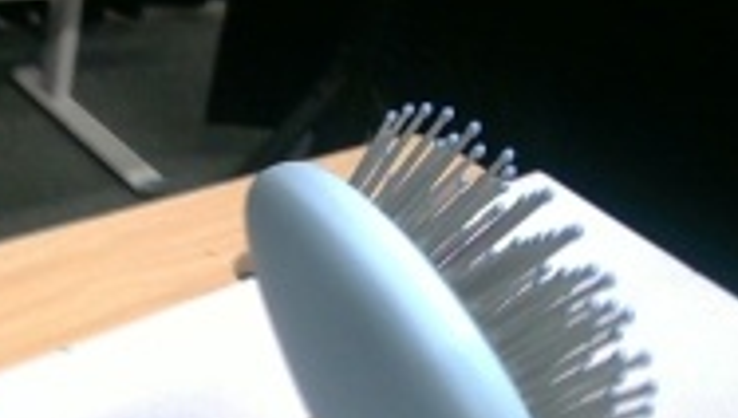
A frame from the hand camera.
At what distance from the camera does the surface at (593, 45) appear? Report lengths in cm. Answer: 109.8
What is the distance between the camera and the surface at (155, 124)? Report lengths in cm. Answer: 188.7
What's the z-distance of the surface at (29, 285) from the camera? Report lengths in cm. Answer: 39.6
